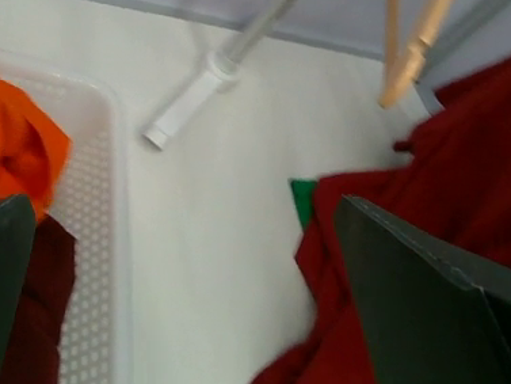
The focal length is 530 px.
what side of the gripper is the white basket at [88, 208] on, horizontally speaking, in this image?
left

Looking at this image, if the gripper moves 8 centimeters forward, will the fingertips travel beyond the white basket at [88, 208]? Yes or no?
no

